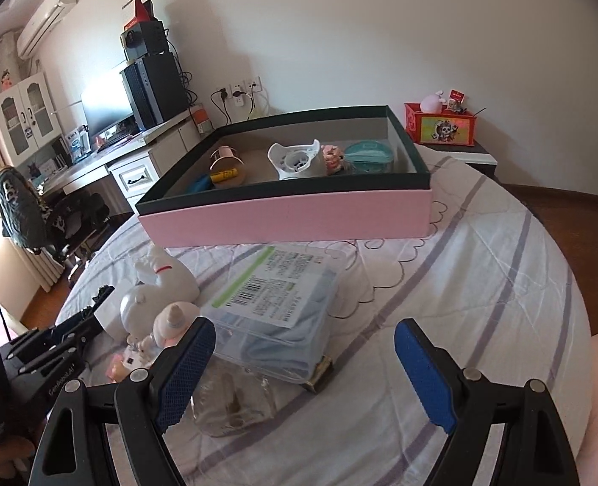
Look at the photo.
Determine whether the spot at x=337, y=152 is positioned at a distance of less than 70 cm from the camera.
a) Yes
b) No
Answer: a) Yes
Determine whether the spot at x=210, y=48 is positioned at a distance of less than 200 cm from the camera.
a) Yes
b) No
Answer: a) Yes
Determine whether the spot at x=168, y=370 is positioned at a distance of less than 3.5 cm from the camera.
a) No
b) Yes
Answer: a) No
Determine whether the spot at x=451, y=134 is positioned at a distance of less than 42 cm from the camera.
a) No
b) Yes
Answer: a) No
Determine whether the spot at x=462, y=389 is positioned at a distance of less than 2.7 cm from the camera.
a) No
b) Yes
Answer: a) No
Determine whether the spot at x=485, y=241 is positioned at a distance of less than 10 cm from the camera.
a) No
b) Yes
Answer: a) No
